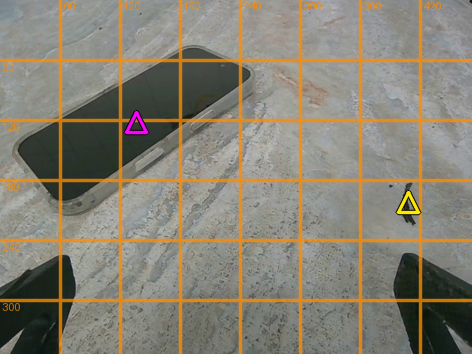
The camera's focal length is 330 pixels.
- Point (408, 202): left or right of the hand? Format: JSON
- {"estimate": "right"}
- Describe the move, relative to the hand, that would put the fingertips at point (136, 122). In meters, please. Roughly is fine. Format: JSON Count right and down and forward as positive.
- {"right_m": -0.06, "down_m": 0.00, "forward_m": 0.12}
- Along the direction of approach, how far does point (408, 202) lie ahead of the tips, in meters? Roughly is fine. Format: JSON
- {"estimate_m": 0.06}
